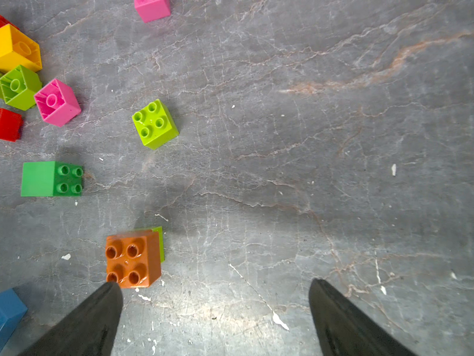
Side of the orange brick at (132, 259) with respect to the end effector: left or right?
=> left
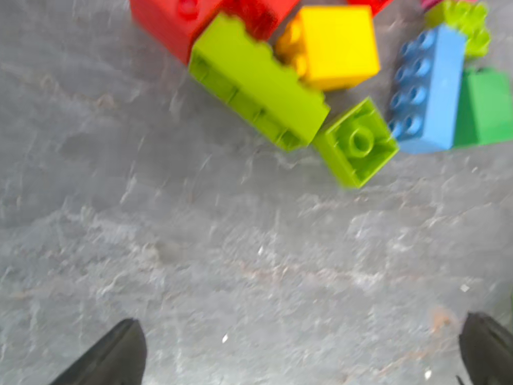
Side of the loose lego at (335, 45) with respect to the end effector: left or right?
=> right
